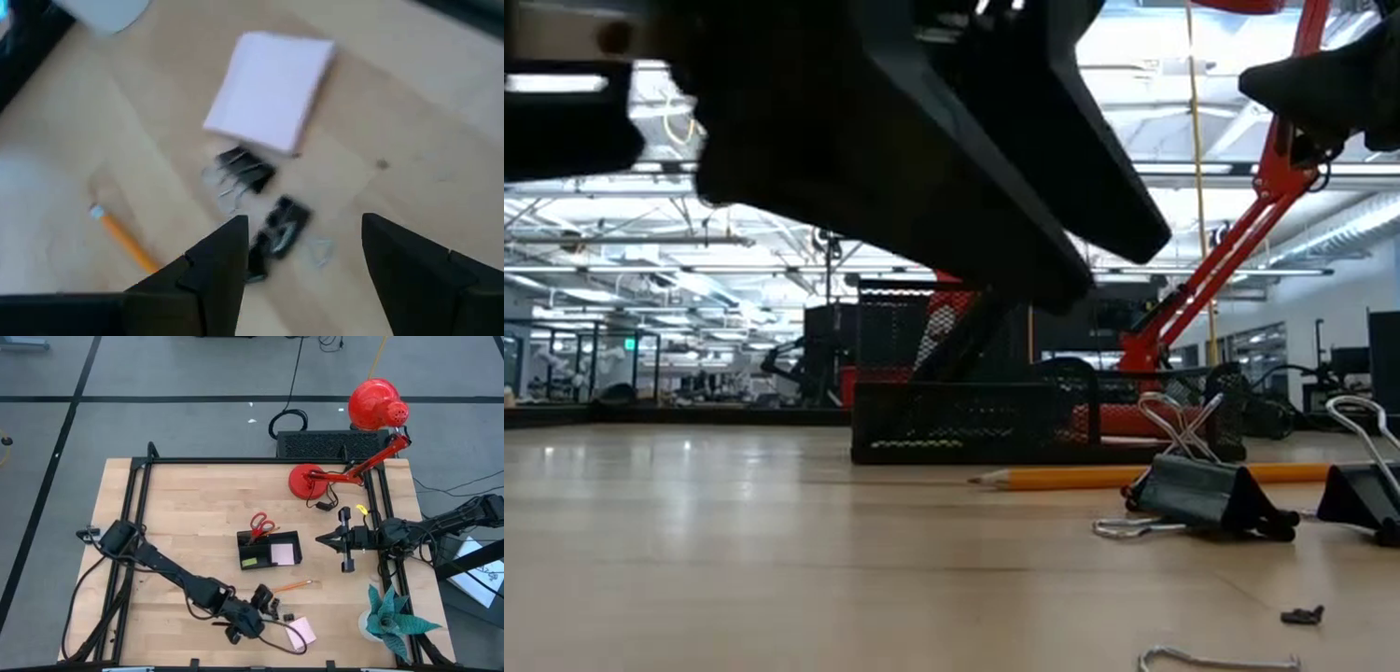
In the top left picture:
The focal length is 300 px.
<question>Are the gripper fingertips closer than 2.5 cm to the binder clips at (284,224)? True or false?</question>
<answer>false</answer>
